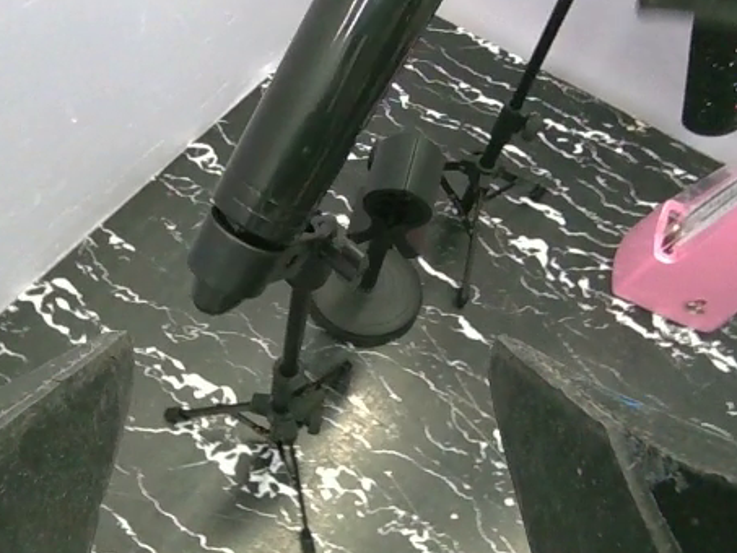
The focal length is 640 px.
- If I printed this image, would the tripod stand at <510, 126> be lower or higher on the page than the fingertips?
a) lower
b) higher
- b) higher
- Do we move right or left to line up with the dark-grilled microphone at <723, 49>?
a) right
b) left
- a) right
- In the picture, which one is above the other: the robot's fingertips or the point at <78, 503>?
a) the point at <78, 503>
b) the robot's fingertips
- b) the robot's fingertips
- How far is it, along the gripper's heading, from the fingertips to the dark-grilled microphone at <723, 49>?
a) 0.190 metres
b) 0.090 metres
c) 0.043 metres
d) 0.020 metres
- a) 0.190 metres
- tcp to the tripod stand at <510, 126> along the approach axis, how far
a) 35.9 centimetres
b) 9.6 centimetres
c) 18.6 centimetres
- a) 35.9 centimetres
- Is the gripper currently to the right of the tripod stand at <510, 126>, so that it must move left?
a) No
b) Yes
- a) No
